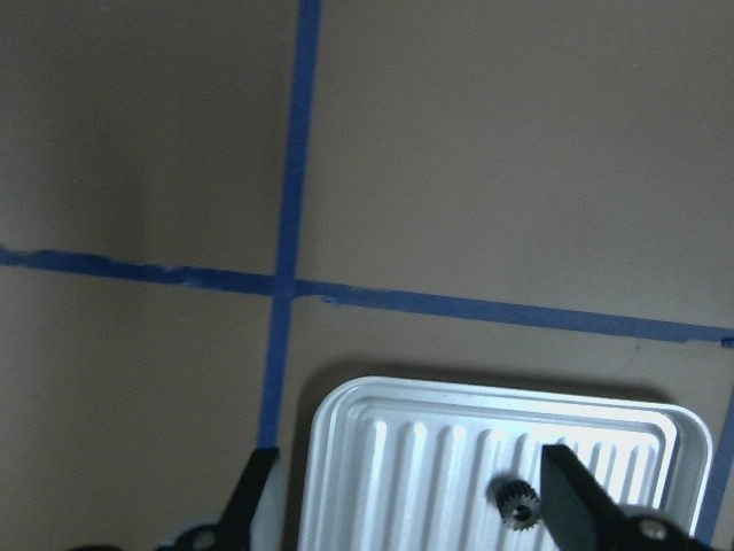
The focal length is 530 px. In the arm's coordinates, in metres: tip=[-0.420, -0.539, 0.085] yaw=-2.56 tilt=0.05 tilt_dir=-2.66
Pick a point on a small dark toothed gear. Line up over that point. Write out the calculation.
Small dark toothed gear: pixel (518, 504)
Spot straight below the gripper: (384, 369)
Offset right in the picture ~ 0.065 m
Offset up in the picture ~ -0.069 m
Picture right, in the arm's axes = (cos(yaw), sin(yaw)) = (cos(-2.56), sin(-2.56)) = (-0.836, -0.549)
Picture up, in the arm's axes = (-sin(yaw), cos(yaw)) = (0.549, -0.836)
Move = offset right * picture right + offset up * picture up = 0.065 * (-0.836, -0.549) + (-0.069) * (0.549, -0.836) = (-0.092, 0.022) m
Target = tip + move = (-0.420, -0.539) + (-0.092, 0.022) = (-0.512, -0.517) m
Distance to move = sqrt((-0.092)**2 + 0.022**2) = 0.095 m
Already lined up (within 0.02 m)? 0.095 >= 0.02, so no
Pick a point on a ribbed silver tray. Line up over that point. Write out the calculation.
Ribbed silver tray: pixel (406, 454)
Spot straight below the gripper: (384, 369)
Offset right in the picture ~ 0.010 m
Offset up in the picture ~ -0.043 m
Picture right, in the arm's axes = (cos(yaw), sin(yaw)) = (cos(-2.56), sin(-2.56)) = (-0.836, -0.549)
Picture up, in the arm's axes = (-sin(yaw), cos(yaw)) = (0.549, -0.836)
Move = offset right * picture right + offset up * picture up = 0.010 * (-0.836, -0.549) + (-0.043) * (0.549, -0.836) = (-0.032, 0.030) m
Target = tip + move = (-0.420, -0.539) + (-0.032, 0.030) = (-0.452, -0.509) m
Distance to move = sqrt((-0.032)**2 + 0.030**2) = 0.044 m
Already lined up (within 0.02 m)? 0.044 >= 0.02, so no
